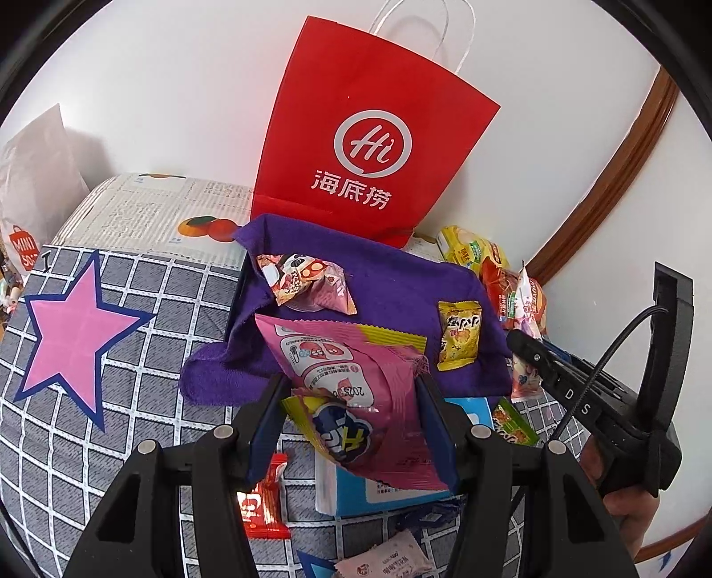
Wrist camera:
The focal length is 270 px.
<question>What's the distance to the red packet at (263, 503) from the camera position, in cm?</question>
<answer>Looks like 14.6 centimetres.</answer>
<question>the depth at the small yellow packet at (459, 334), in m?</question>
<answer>I'd say 0.297 metres.</answer>
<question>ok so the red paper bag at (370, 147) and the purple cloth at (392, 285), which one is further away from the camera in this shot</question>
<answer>Looks like the purple cloth.</answer>
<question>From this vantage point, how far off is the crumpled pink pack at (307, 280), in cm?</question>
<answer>Its depth is about 23.9 centimetres.</answer>
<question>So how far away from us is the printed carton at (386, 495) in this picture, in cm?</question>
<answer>Depth: 14.9 centimetres.</answer>
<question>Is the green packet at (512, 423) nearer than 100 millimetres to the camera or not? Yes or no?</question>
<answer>no</answer>
